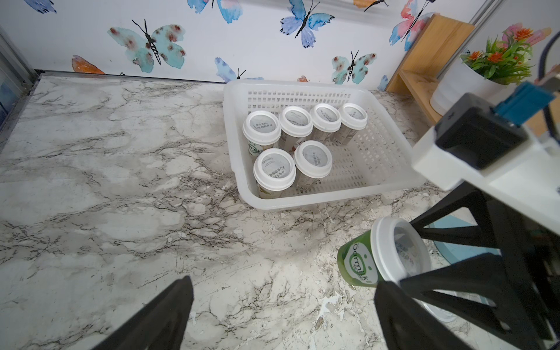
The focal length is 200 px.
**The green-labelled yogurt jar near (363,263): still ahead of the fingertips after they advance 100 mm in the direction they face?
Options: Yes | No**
No

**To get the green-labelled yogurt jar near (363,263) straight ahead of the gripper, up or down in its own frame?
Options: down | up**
down

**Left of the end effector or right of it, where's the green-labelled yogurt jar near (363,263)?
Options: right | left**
right

